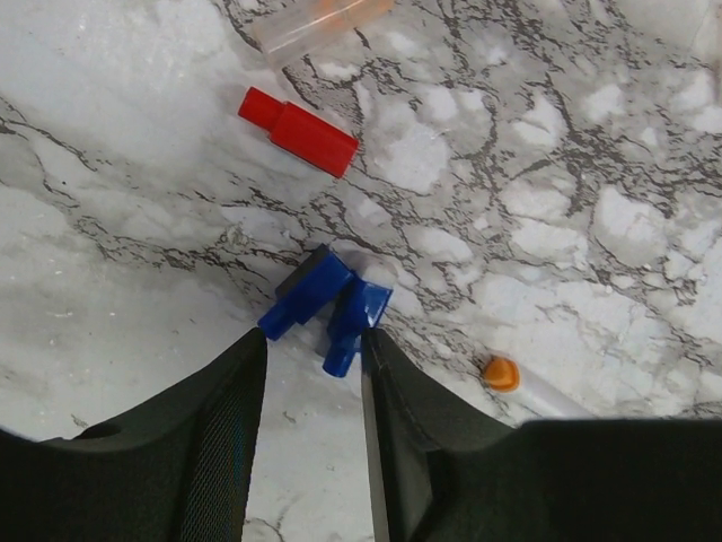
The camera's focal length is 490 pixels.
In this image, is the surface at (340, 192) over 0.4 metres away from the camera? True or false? false
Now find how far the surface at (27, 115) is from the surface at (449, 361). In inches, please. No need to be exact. 6
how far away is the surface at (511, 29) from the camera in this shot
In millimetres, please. 154
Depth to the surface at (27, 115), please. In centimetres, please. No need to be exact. 13
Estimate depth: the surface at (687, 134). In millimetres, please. 181
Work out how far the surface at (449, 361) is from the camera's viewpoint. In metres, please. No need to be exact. 0.18
